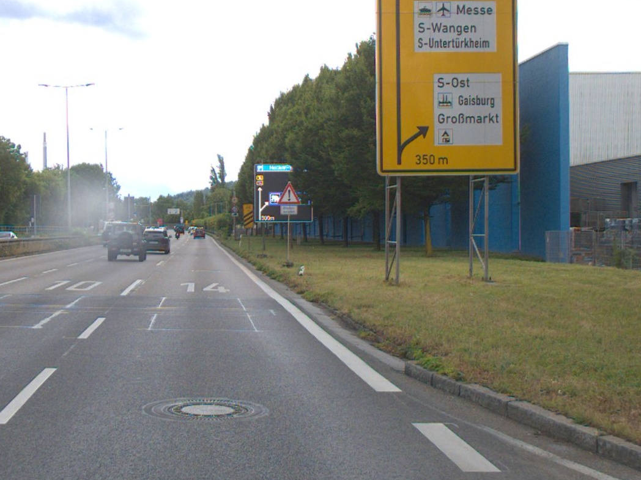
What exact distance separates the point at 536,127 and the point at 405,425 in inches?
1546

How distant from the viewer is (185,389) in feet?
30.4

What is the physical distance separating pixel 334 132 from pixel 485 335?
33323 millimetres

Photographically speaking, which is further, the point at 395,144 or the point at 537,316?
the point at 395,144

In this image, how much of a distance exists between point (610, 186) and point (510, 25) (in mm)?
43258

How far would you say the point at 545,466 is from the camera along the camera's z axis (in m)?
6.60

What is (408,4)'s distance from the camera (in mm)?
22684

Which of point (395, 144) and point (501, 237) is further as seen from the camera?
point (501, 237)

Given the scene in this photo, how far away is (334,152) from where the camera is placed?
1772 inches

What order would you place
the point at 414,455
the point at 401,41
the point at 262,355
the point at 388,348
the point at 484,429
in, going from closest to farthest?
1. the point at 414,455
2. the point at 484,429
3. the point at 262,355
4. the point at 388,348
5. the point at 401,41

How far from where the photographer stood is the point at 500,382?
891 centimetres

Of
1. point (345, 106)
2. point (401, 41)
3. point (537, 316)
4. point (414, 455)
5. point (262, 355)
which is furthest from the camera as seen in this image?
point (345, 106)

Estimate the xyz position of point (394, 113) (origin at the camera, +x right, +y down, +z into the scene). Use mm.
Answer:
(1675, -2730, 22667)

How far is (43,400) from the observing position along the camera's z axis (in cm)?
842

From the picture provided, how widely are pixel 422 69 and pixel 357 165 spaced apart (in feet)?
67.8

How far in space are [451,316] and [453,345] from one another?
12.9 feet

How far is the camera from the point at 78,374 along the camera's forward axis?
9.97m

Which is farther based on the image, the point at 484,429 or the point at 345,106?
the point at 345,106

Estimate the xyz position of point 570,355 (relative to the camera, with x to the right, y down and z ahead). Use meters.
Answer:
(2.45, 1.09, 10.05)

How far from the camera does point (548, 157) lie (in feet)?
145

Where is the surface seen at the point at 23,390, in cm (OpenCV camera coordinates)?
(-275, 133, 897)

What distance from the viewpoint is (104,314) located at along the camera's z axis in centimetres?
1682

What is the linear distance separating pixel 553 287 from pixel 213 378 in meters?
12.3
